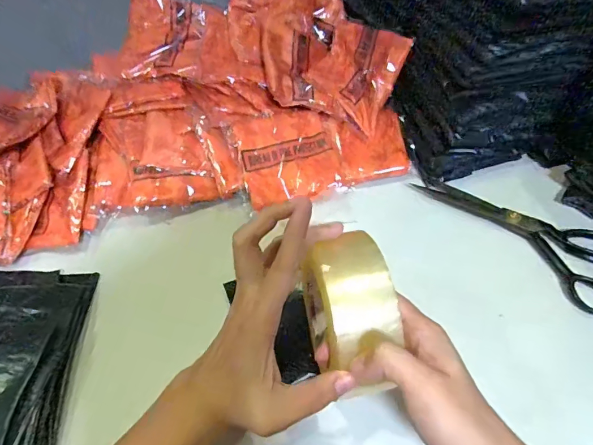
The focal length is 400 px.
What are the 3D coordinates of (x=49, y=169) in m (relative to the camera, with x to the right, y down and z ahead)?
(-0.304, -0.065, 0.493)

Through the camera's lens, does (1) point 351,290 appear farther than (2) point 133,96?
No

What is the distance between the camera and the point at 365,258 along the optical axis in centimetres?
29.2

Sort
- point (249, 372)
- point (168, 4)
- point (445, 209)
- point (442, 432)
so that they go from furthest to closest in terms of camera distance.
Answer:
point (168, 4)
point (445, 209)
point (249, 372)
point (442, 432)

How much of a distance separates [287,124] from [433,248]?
0.238m

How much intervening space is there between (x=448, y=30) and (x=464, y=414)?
1.261 ft

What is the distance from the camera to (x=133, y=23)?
556 millimetres

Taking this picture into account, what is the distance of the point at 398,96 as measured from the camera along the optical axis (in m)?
0.543

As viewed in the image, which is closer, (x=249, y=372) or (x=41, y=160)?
(x=249, y=372)

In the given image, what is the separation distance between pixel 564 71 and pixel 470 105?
0.101 meters

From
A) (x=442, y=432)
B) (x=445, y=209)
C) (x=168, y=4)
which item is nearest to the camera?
(x=442, y=432)

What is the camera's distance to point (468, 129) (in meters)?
0.448

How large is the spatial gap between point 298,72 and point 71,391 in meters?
0.444

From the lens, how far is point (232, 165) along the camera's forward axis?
490 mm

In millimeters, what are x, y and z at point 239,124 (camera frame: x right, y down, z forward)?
(-71, -122, 498)

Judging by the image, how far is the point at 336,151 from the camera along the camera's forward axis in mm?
529

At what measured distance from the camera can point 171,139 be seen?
500 millimetres

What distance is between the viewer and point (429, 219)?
0.482 metres

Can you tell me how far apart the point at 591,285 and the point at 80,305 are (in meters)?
0.526

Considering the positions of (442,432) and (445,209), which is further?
(445,209)

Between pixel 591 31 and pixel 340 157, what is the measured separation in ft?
0.936

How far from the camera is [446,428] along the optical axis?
0.225 meters

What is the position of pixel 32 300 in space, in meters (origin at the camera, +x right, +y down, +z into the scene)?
(-0.279, 0.083, 0.423)
